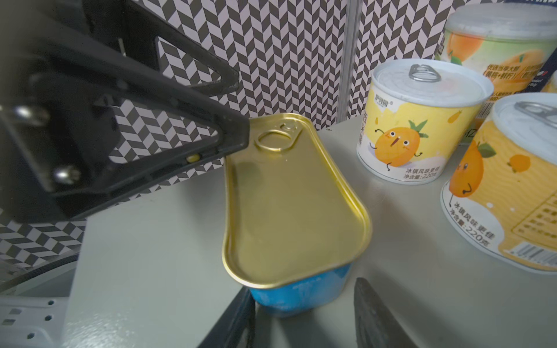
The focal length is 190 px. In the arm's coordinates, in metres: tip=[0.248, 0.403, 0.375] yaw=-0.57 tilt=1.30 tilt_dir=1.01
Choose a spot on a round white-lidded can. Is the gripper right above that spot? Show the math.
Round white-lidded can: pixel (426, 97)
Spot straight below the gripper: (299, 304)
Error right in the image ≈ 0.084 m
Error up in the image ≈ 0.091 m
Image right, in the arm's axes = (cos(yaw), sin(yaw)) = (cos(-0.57), sin(-0.57)) = (0.842, -0.540)
Image up, in the arm's axes = (-sin(yaw), cos(yaw)) = (0.540, 0.842)
Move = error right × image right + error up × image up = 0.084 × (0.842, -0.540) + 0.091 × (0.540, 0.842) = (0.120, 0.031) m
New position = tip + move = (0.248, 0.403) + (0.120, 0.031) = (0.368, 0.434) m
Length of the move = √(0.120² + 0.031²) = 0.124 m
Lined up (within 0.02 m)? 0.124 ≥ 0.02, so no
